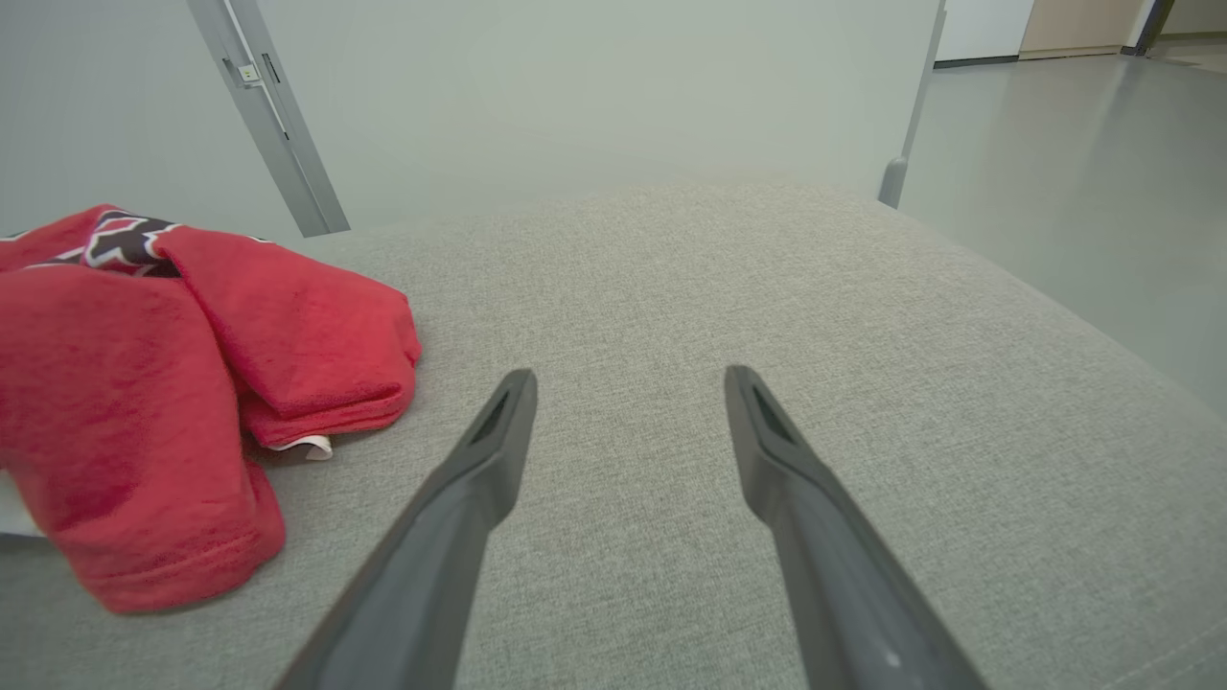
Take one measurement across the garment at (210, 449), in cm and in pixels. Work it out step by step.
Physical size ~ 15.1 cm
Opposite edges: (210, 231), (210, 597)
Apparent size = 597 - 231 = 366 px
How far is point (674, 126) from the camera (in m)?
0.748
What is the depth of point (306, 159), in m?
0.669
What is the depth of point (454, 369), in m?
0.254
